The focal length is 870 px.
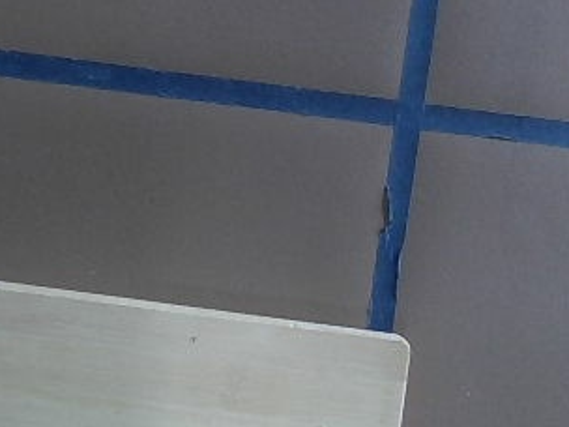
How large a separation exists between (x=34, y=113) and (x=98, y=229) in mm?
51

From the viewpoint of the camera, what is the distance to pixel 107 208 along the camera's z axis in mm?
335

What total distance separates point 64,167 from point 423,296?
0.489ft

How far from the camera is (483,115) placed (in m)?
0.340

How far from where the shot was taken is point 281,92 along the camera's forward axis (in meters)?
0.337

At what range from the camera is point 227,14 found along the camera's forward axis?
336 millimetres

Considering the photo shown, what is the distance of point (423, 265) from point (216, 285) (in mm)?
82

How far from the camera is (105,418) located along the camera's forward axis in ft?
1.054

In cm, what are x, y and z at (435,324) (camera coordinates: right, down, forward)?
(5.9, 4.4, 34.1)

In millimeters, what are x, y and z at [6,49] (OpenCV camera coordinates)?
(-107, -63, 333)

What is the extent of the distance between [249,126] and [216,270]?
0.058 meters

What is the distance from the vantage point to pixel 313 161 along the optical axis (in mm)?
338

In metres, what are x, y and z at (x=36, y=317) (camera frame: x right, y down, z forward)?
(-0.093, 0.039, 0.321)

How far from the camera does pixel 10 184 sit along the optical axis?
333 millimetres

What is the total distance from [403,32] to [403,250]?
8.4cm

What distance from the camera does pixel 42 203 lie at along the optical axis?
0.334 metres

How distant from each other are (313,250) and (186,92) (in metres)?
0.079

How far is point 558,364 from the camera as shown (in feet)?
1.126
